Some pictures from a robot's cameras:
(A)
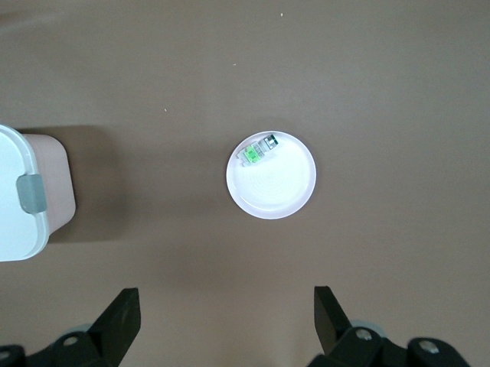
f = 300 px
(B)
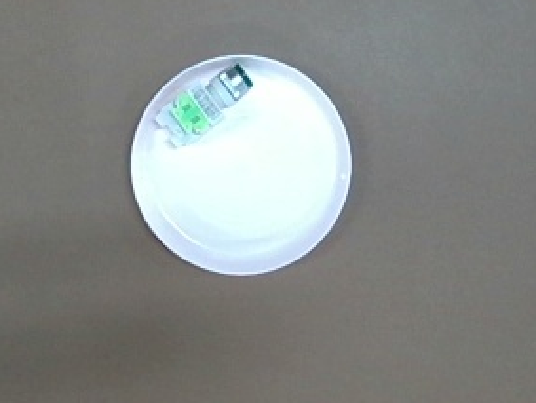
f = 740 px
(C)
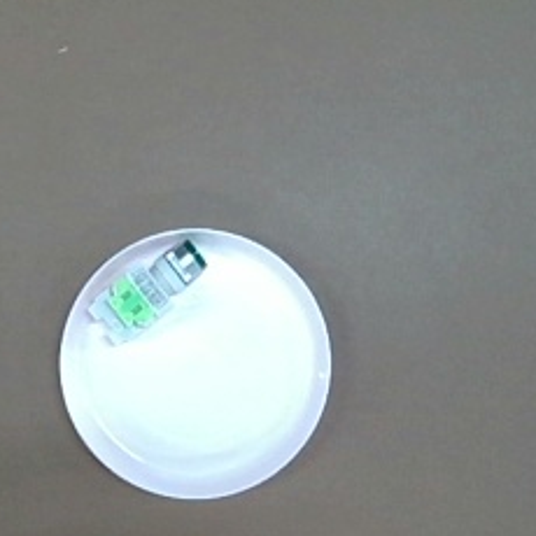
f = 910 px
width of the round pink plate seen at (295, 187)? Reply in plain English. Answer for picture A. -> It measures about 188 millimetres.
